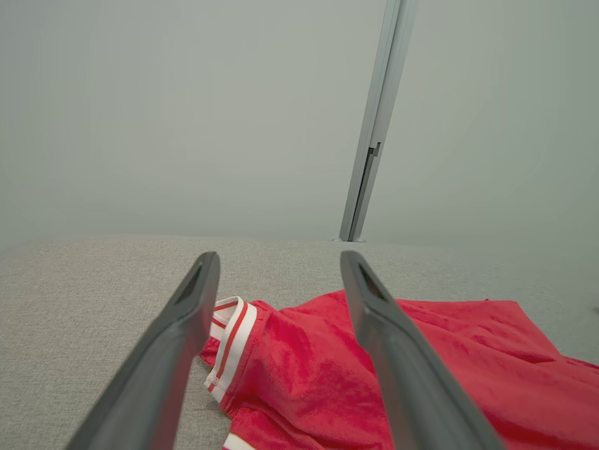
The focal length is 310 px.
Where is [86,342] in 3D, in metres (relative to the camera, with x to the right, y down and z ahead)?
(-0.180, 0.100, 0.251)

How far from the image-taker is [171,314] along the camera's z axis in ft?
0.252

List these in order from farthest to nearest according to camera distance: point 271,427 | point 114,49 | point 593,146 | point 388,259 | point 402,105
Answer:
point 593,146, point 402,105, point 114,49, point 388,259, point 271,427

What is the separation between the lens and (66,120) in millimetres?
571

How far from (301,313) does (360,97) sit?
57.2 centimetres

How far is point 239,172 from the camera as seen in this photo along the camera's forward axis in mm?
690

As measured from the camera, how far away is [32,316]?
27.2 centimetres

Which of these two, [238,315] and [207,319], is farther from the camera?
[238,315]

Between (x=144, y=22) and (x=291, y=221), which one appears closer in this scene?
(x=144, y=22)

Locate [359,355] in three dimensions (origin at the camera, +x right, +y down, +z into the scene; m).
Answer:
(0.044, 0.096, 0.229)

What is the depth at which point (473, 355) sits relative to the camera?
0.867 feet

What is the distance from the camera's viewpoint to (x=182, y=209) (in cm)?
69.8

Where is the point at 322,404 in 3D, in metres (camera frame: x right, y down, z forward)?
(0.015, 0.117, 0.203)

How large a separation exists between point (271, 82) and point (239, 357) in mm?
575

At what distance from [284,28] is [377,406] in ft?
2.102

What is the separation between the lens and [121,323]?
0.903 feet

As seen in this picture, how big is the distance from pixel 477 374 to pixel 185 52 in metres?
0.660

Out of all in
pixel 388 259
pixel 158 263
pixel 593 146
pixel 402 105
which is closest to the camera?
pixel 158 263

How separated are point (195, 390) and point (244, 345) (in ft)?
0.236

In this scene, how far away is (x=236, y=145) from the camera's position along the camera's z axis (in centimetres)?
66.4

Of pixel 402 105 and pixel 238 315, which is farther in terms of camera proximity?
pixel 402 105

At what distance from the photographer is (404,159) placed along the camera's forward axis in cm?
77.1

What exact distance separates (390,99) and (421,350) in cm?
73.4
